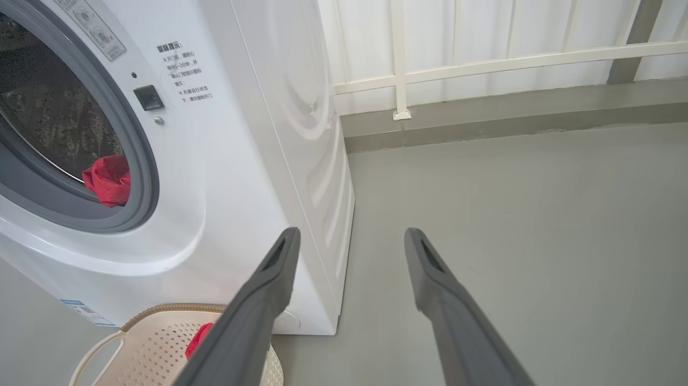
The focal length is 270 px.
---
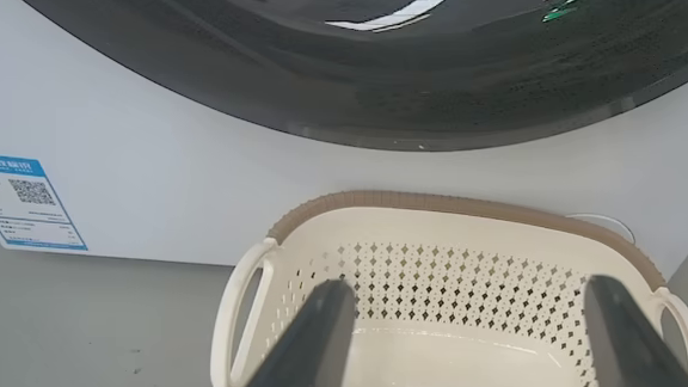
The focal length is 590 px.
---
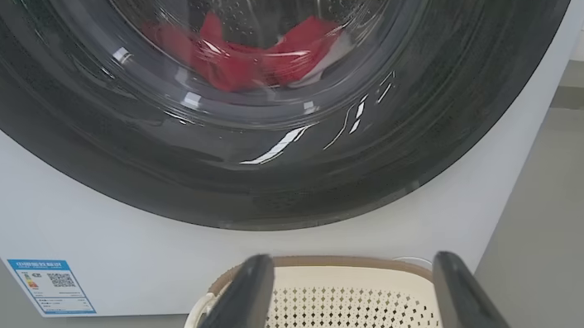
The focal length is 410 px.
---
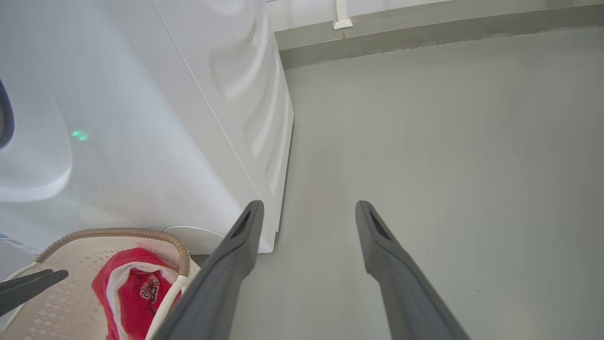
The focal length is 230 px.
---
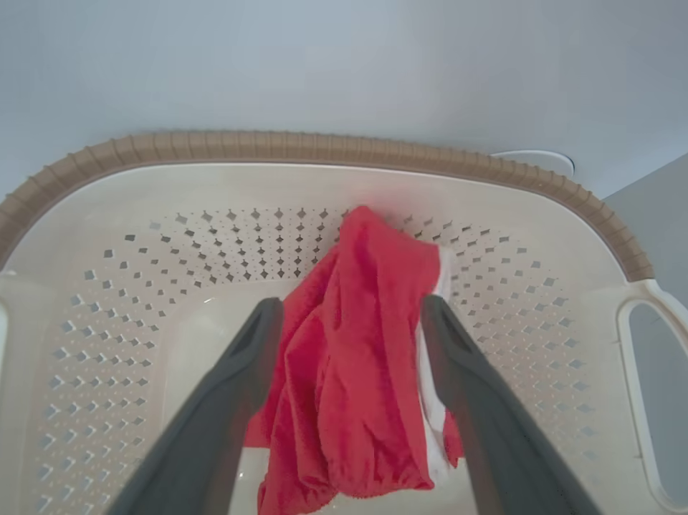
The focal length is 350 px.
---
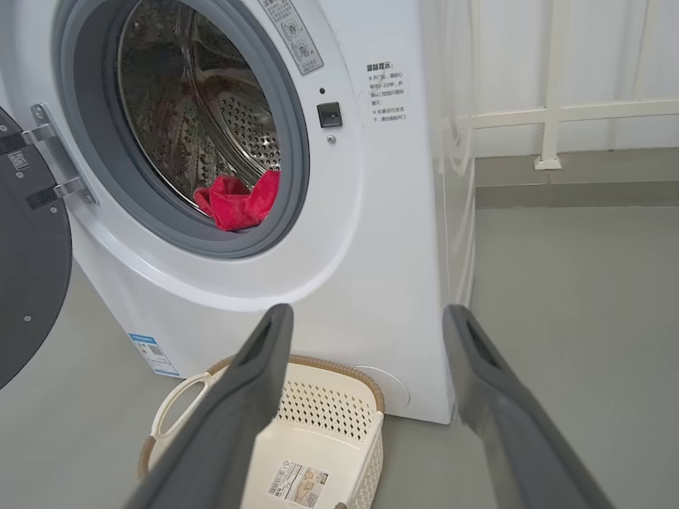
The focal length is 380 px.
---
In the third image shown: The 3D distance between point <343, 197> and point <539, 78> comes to 0.211 m.
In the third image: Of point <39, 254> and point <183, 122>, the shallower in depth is point <183, 122>.
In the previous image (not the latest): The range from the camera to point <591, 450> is 0.162 m.
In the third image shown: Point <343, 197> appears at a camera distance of 0.370 m.
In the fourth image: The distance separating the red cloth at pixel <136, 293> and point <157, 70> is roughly 0.297 m.
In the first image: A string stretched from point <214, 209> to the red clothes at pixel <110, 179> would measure 0.244 m.
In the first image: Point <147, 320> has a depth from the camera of 0.444 m.
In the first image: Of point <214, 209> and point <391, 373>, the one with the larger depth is point <391, 373>.
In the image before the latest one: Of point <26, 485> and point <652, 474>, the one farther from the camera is point <26, 485>.
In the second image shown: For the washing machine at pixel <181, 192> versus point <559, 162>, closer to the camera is point <559, 162>.
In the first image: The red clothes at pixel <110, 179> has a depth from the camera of 0.401 m.
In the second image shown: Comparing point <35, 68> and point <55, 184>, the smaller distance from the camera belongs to point <35, 68>.
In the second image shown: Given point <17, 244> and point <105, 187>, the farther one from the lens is point <17, 244>.
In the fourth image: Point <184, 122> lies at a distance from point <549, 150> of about 0.613 m.
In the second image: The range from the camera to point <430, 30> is 0.292 m.
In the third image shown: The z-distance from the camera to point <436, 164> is 0.344 m.
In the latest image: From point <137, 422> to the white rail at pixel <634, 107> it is 1.307 m.
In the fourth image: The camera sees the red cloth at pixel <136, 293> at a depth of 0.302 m.
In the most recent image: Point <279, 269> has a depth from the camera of 0.496 m.
